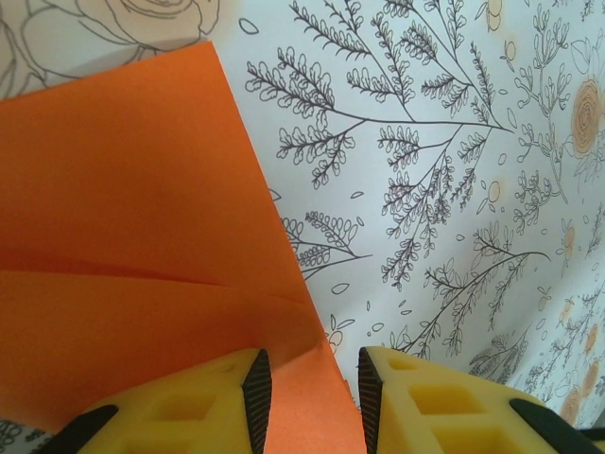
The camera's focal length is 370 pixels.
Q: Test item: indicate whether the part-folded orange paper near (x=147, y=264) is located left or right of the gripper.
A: Left.
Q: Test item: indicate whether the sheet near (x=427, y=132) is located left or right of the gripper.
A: Right.
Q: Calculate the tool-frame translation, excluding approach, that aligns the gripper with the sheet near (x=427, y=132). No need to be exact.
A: 4 centimeters right, then 5 centimeters up.
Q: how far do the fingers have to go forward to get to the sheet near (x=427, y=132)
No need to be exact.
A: About 5 centimeters.
